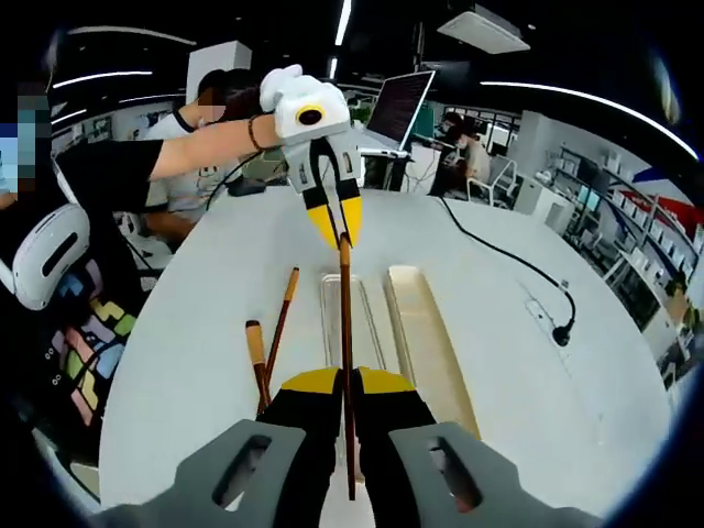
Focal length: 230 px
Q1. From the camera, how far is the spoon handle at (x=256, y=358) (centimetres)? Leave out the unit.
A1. 18.8

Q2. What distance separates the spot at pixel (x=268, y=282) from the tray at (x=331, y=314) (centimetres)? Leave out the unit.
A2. 9.3

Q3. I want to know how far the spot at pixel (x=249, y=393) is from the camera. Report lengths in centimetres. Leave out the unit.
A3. 16.6

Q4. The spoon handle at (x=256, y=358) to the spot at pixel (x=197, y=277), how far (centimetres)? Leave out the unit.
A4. 15.9

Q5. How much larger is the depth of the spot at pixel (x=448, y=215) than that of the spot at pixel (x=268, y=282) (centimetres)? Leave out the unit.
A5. 26.6

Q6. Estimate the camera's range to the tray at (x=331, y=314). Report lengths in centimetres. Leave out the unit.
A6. 25.3

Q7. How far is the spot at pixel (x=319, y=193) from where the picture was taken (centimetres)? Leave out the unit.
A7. 22.5

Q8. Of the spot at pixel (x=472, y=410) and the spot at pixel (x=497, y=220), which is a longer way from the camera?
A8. spot at pixel (x=497, y=220)

